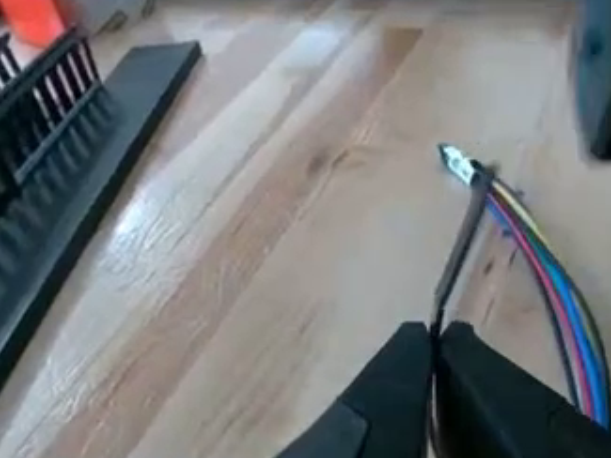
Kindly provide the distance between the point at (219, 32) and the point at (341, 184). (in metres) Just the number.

0.233

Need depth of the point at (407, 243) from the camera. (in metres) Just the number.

0.246

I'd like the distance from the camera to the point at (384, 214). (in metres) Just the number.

0.263

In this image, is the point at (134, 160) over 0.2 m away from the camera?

Yes

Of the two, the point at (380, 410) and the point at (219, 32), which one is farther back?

point at (219, 32)

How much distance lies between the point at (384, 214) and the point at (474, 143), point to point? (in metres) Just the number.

0.067

